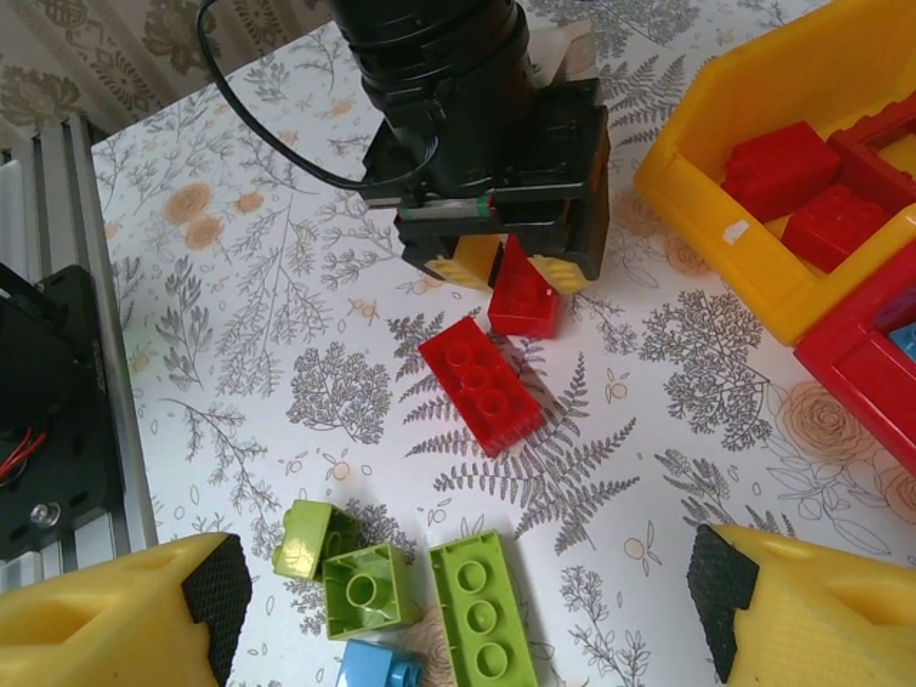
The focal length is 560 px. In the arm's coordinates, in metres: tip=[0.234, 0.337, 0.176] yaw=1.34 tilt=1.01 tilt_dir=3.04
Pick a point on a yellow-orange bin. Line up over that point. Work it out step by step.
Yellow-orange bin: at (827, 70)
Spot straight below the gripper: (548, 635)
Offset right in the picture ~ 0.168 m
Offset up in the picture ~ 0.242 m
Picture right, in the arm's axes = (cos(yaw), sin(yaw)) = (cos(1.34), sin(1.34)) = (0.229, 0.973)
Picture up, in the arm's axes = (-sin(yaw), cos(yaw)) = (-0.973, 0.229)
Move = offset right * picture right + offset up * picture up = 0.168 * (0.229, 0.973) + 0.242 * (-0.973, 0.229) = (-0.197, 0.219) m
Target = tip + move = (0.234, 0.337) + (-0.197, 0.219) = (0.037, 0.556) m
Length of the move = sqrt((-0.197)**2 + 0.219**2) = 0.295 m
Lined up to begin with (within 0.02 m)? 0.295 >= 0.02, so no
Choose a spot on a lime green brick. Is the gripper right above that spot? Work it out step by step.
Lime green brick: at (319, 533)
Spot straight below the gripper: (548, 635)
Offset right in the picture ~ -0.091 m
Offset up in the picture ~ 0.038 m
Picture right, in the arm's axes = (cos(yaw), sin(yaw)) = (cos(1.34), sin(1.34)) = (0.229, 0.973)
Picture up, in the arm's axes = (-sin(yaw), cos(yaw)) = (-0.973, 0.229)
Move = offset right * picture right + offset up * picture up = -0.091 * (0.229, 0.973) + 0.038 * (-0.973, 0.229) = (-0.058, -0.080) m
Target = tip + move = (0.234, 0.337) + (-0.058, -0.080) = (0.176, 0.257) m
Length of the move = sqrt((-0.058)**2 + (-0.080)**2) = 0.099 m
Lined up (within 0.02 m)? 0.099 >= 0.02, so no
